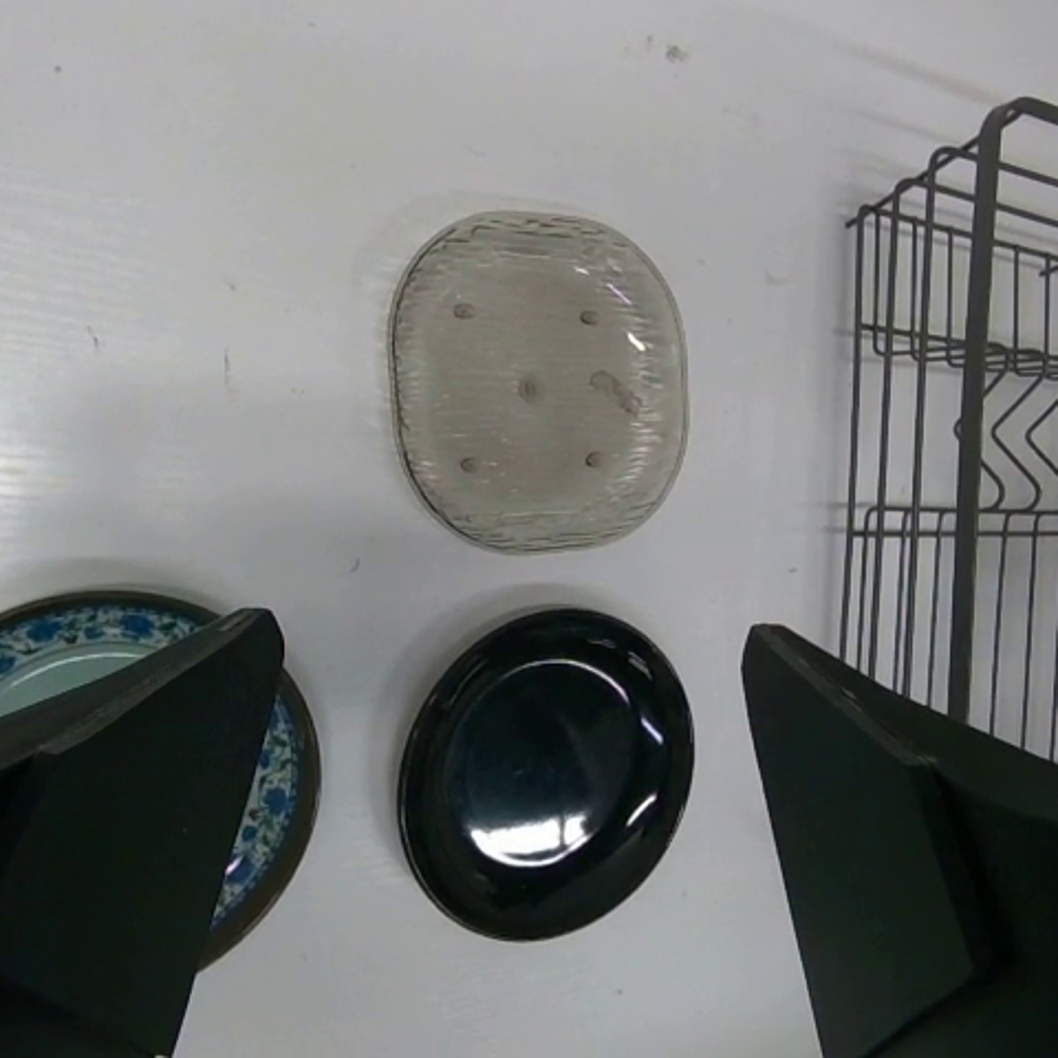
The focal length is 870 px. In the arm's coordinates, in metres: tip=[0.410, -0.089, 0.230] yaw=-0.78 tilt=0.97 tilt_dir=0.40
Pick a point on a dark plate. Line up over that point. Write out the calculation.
Dark plate: pixel (45, 649)
Going straight down, the gripper lands at: (264, 571)
Gap right in the picture ≈ -0.075 m
Gap up in the picture ≈ -0.025 m
Picture right, in the arm's axes = (cos(yaw), sin(yaw)) = (cos(-0.78), sin(-0.78)) = (0.711, -0.703)
Picture up, in the arm's axes = (-sin(yaw), cos(yaw)) = (0.703, 0.711)
Move = gap right · picture right + gap up · picture up = -0.075 · (0.711, -0.703) + (-0.025) · (0.703, 0.711) = (-0.071, 0.035) m
Target = tip + move = (0.410, -0.089) + (-0.071, 0.035) = (0.339, -0.054) m
Length of the move = √((-0.071)² + 0.035²) = 0.079 m
Lined up before the move (within 0.02 m)? 0.079 ≥ 0.02, so no
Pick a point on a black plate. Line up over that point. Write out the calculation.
Black plate: pixel (549, 750)
Going straight down, the gripper lands at: (264, 571)
Gap right in the picture ≈ 0.126 m
Gap up in the picture ≈ -0.083 m
Picture right, in the arm's axes = (cos(yaw), sin(yaw)) = (cos(-0.78), sin(-0.78)) = (0.711, -0.703)
Picture up, in the arm's axes = (-sin(yaw), cos(yaw)) = (0.703, 0.711)
Move = gap right · picture right + gap up · picture up = 0.126 · (0.711, -0.703) + (-0.083) · (0.703, 0.711) = (0.031, -0.148) m
Target = tip + move = (0.410, -0.089) + (0.031, -0.148) = (0.441, -0.237) m
Length of the move = √(0.031² + (-0.148)²) = 0.151 m
Lined up before the move (within 0.02 m)? 0.151 ≥ 0.02, so no
